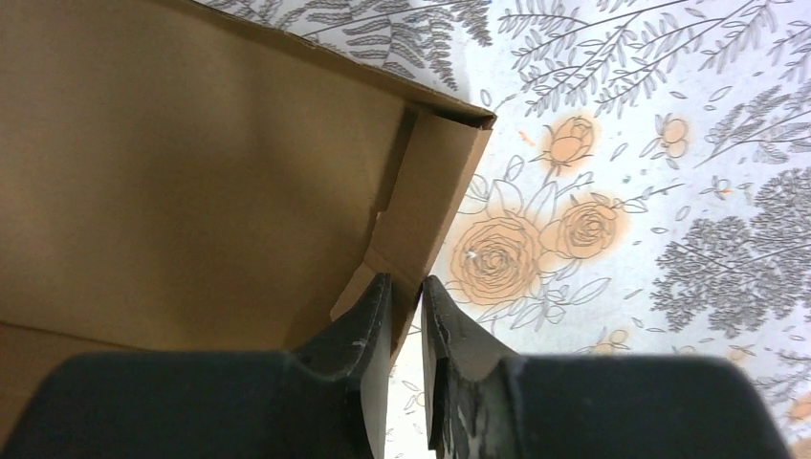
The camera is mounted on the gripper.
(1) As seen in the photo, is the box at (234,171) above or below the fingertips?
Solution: Above.
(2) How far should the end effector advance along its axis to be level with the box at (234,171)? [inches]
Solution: 1.2 inches.
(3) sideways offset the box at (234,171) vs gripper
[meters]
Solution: Left by 0.062 meters.
